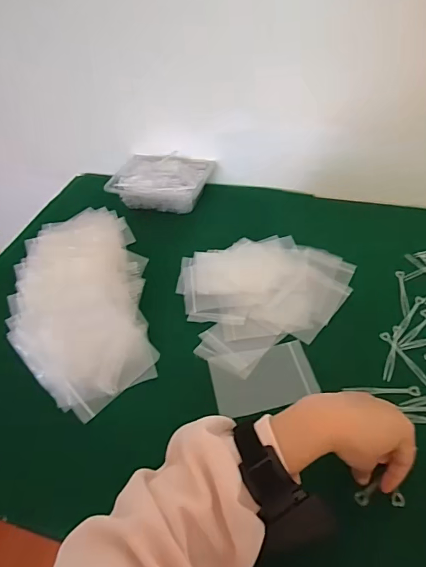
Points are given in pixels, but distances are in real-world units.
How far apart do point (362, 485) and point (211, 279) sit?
1.064 ft

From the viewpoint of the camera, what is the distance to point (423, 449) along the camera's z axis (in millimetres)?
459

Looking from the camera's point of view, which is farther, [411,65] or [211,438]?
[411,65]

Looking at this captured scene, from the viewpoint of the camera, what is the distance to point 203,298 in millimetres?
606

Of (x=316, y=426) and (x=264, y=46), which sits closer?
(x=316, y=426)

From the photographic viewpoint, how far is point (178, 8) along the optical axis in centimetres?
80.5

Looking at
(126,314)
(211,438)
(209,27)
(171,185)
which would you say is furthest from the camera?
(209,27)

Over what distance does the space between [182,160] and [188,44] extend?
0.888 feet

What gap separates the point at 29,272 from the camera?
2.036 ft

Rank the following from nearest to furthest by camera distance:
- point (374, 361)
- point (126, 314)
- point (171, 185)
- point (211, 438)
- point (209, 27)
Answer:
point (211, 438) < point (374, 361) < point (126, 314) < point (171, 185) < point (209, 27)

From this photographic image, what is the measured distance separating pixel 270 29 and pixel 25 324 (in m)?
0.72

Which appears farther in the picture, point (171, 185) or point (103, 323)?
point (171, 185)

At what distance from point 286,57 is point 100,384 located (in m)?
0.73

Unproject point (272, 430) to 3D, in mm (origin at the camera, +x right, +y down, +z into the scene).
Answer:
(52, 126, 371)

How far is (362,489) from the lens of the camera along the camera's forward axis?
0.42m

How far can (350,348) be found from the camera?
53.8 cm

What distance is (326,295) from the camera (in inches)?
22.95

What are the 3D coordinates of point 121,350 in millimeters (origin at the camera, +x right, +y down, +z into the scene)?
(-115, 85, 547)

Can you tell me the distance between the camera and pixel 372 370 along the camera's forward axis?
50.4 centimetres

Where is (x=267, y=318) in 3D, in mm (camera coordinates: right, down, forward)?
(75, 48, 575)

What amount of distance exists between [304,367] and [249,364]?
6.8cm

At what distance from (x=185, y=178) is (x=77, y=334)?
0.34m

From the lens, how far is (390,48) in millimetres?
805
